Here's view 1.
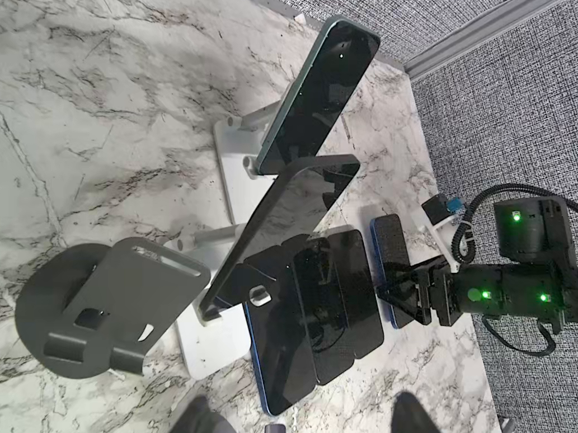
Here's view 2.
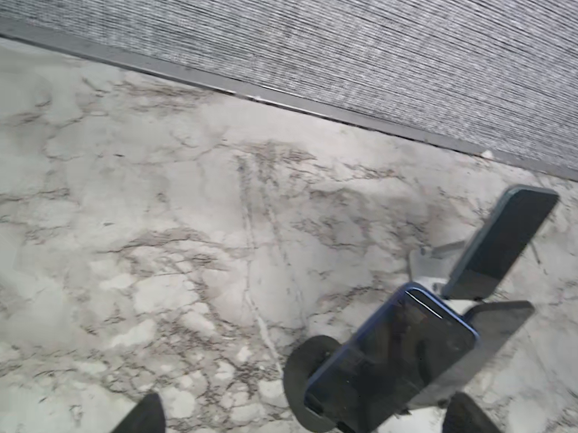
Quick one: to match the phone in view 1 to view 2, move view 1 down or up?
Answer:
down
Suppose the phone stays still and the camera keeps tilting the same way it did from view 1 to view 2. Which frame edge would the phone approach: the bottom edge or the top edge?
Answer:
the bottom edge
